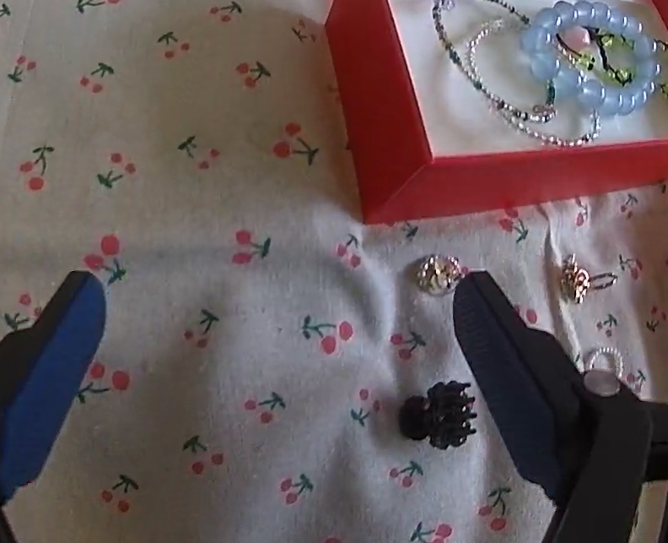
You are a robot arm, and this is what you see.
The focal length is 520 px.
Any idea how far pixel [585, 10] is from pixel [468, 158]? Answer in metres. 0.111
Estimate depth: pixel [253, 257]. Answer in metres. 0.168
How far away from the viewer does pixel [468, 158] sit? Answer in metres. 0.141
What distance is there between pixel [44, 512] and pixel [579, 127]? Answer in metres. 0.233
Hey, which is nearer the camera, pixel [44, 512] or pixel [587, 78]? pixel [44, 512]
How far is pixel [385, 474] located from pixel [587, 78]? Answer in metres. 0.171
Camera-to-pixel [579, 127] range? Answer in metres. 0.180
